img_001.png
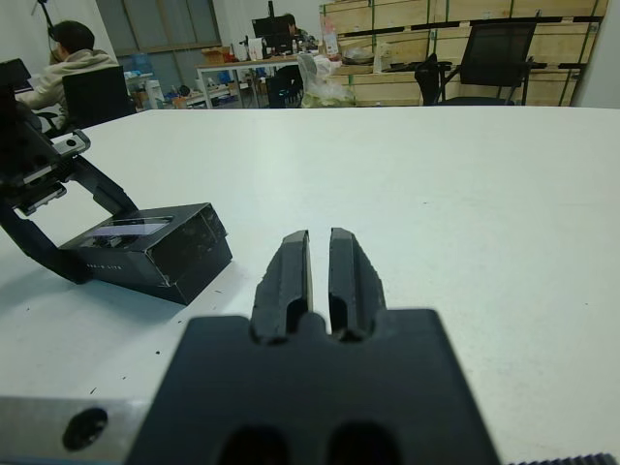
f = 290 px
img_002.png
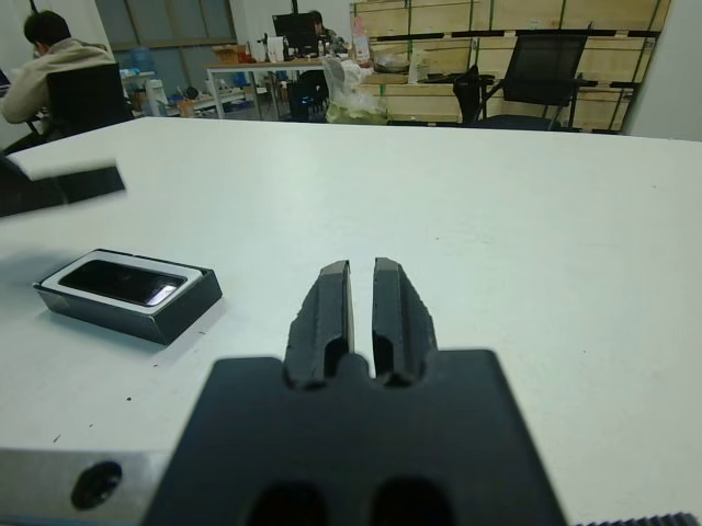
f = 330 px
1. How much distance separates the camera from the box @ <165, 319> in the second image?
That's 0.181 metres.
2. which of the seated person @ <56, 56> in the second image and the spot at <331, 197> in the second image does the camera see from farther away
The seated person @ <56, 56> in the second image is more distant.
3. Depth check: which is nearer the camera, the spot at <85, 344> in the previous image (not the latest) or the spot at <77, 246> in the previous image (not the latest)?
Should be the spot at <85, 344> in the previous image (not the latest).
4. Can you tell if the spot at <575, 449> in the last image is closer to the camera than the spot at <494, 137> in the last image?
yes
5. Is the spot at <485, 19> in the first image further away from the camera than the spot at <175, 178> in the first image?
yes
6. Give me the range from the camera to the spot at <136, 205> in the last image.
That's 0.363 metres.
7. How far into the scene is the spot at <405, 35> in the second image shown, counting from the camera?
2.653 metres or so.
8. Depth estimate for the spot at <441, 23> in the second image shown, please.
It's 2.486 metres away.
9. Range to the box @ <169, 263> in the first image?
Around 0.165 metres.
